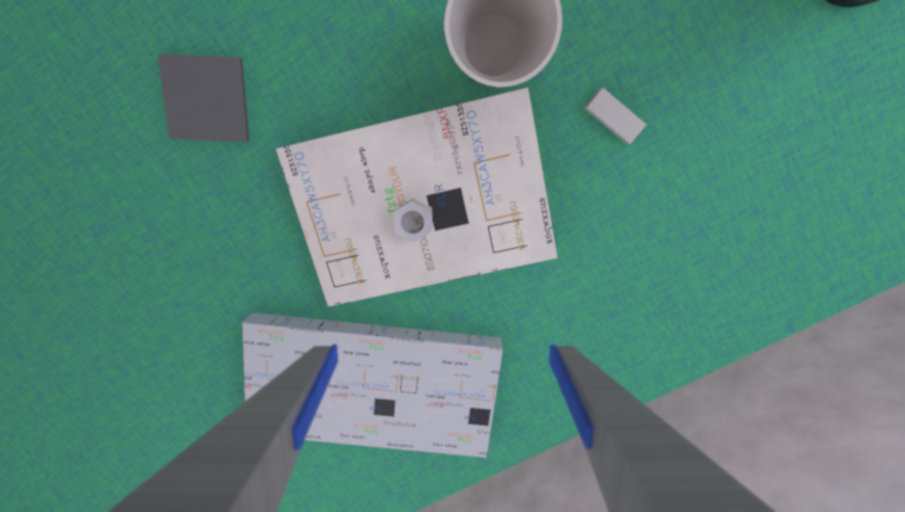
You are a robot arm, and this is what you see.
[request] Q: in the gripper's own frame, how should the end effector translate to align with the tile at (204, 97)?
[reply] Left 0.211 meters, up 0.080 meters.
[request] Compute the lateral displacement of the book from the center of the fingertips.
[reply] Left 0.007 meters.
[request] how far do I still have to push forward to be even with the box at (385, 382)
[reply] About 0.281 meters.
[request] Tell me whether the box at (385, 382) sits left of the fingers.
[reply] Yes.
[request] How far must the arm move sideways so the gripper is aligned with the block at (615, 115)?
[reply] Right 0.148 meters.
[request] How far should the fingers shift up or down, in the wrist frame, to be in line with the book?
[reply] Up 0.020 meters.
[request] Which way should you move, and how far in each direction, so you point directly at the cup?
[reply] Right 0.050 meters, up 0.128 meters.
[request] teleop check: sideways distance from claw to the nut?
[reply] Left 0.034 meters.
